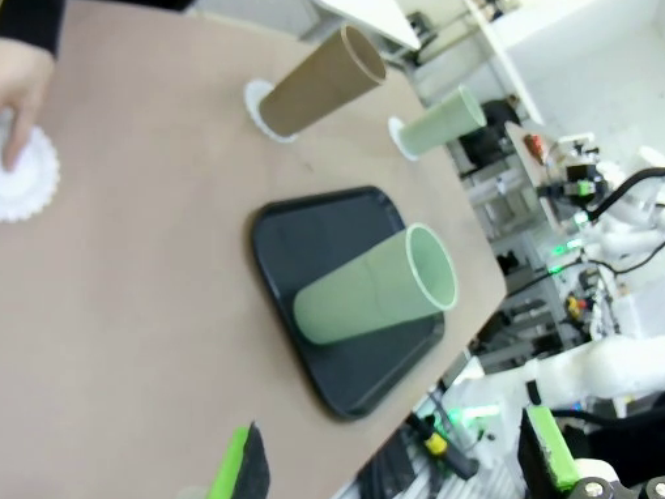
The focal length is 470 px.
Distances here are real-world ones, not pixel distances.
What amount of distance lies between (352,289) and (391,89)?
67.8 cm

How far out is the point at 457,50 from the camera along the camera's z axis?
11.761ft

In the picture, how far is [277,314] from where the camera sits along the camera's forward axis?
493 millimetres

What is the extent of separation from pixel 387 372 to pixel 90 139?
0.44 metres

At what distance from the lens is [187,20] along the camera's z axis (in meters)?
0.56

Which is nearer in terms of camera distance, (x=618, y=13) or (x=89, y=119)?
(x=89, y=119)

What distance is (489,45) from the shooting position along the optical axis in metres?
3.40

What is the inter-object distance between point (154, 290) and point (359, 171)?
1.425ft

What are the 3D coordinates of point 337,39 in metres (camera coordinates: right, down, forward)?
(0.004, -0.237, 0.503)

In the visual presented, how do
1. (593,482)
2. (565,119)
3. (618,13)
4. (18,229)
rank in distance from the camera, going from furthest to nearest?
1. (565,119)
2. (618,13)
3. (18,229)
4. (593,482)

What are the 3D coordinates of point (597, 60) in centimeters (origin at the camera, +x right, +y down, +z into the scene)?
(261.1, -189.9, 396.2)

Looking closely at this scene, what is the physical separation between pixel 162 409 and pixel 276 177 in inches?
12.62

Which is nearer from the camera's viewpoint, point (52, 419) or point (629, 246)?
point (52, 419)

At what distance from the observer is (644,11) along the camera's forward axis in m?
3.21

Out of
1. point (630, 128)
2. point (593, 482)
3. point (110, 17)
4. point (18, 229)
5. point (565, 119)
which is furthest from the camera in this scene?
point (565, 119)

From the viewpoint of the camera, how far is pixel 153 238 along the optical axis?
1.349 ft

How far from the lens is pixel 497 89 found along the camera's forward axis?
11.730ft

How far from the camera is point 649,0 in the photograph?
3021 mm

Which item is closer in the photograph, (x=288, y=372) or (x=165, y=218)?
(x=165, y=218)

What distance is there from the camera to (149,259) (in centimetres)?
39.9

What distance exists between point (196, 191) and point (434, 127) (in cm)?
54.4

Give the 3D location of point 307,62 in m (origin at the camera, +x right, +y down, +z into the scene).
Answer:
(-0.031, -0.224, 0.540)

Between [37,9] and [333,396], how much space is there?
1.540 ft
